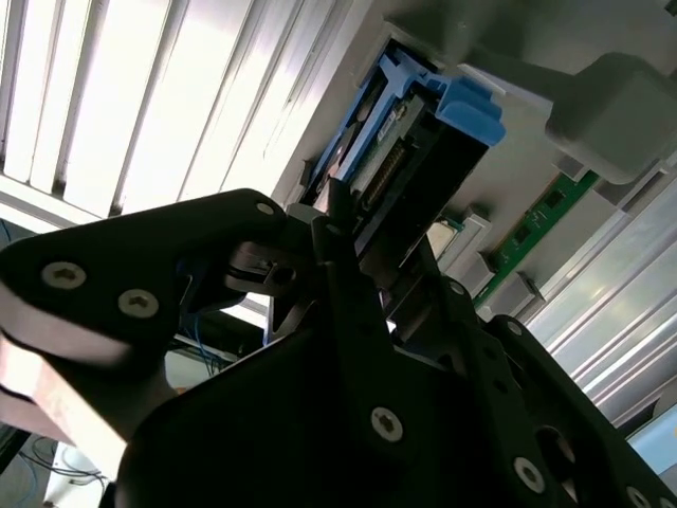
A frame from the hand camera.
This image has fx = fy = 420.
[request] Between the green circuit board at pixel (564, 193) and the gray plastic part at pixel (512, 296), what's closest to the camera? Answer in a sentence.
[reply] The nearer to the camera, of the green circuit board at pixel (564, 193) and the gray plastic part at pixel (512, 296), is the green circuit board.
